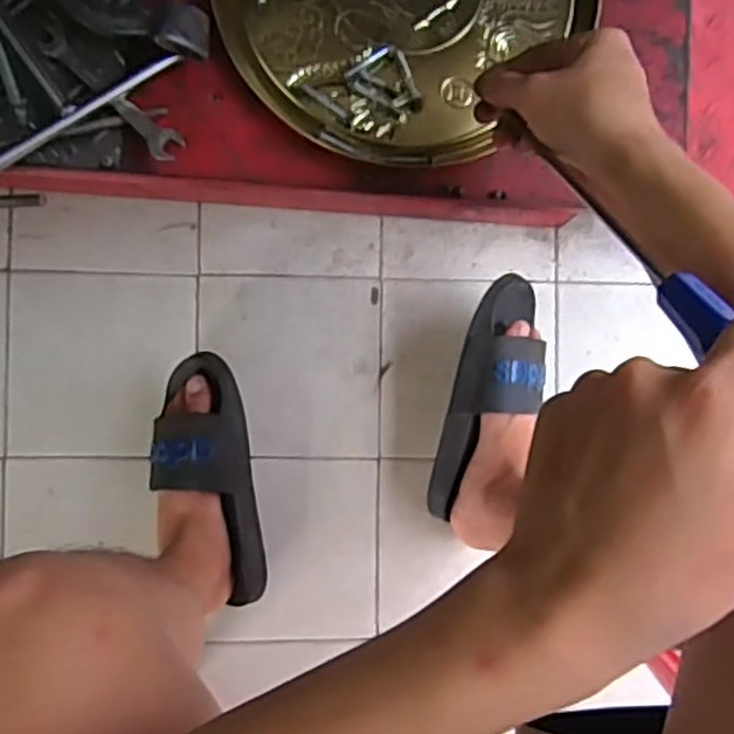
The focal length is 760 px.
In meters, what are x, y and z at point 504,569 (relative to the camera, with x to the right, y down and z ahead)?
(0.047, 0.069, 0.256)

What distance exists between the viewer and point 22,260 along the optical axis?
0.837 m

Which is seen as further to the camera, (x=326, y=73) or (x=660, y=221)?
(x=326, y=73)

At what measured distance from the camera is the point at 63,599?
1.031ft

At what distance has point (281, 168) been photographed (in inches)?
20.73

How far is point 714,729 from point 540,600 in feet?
0.609

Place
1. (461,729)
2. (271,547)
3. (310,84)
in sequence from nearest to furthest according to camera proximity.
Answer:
(461,729) → (310,84) → (271,547)

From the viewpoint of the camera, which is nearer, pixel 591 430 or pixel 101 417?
pixel 591 430

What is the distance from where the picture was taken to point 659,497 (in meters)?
0.234

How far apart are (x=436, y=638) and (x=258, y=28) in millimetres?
435

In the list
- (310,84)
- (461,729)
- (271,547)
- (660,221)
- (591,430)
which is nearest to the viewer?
(461,729)

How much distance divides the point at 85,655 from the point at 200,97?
37.3 centimetres

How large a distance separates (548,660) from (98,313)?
708 mm

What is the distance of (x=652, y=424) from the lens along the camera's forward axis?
0.785 feet

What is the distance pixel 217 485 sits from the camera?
746mm

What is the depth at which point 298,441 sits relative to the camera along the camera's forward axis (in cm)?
84.1

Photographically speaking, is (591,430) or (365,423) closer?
(591,430)

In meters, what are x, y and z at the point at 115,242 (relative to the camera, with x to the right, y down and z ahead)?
(-0.274, -0.134, 0.843)

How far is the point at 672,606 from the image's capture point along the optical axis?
0.229 m

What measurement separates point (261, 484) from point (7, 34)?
0.484 m

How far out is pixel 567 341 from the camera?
855 millimetres

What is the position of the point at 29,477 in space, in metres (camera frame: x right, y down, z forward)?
(-0.361, 0.120, 0.824)

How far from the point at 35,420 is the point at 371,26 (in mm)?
551
